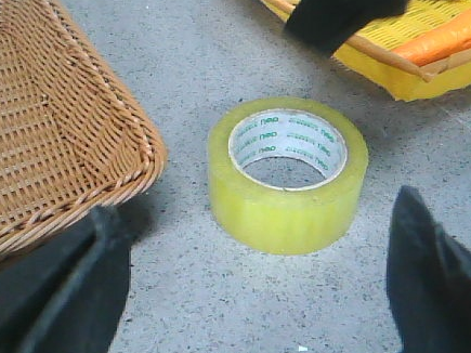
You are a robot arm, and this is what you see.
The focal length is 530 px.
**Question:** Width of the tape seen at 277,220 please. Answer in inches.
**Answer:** I'd put it at 3.9 inches.

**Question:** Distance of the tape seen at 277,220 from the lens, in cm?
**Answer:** I'd estimate 33.2 centimeters.

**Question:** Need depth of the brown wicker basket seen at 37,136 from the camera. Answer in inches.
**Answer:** 15.9 inches or so.

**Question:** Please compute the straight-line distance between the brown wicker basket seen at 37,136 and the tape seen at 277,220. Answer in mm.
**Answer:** 202 millimeters or so.

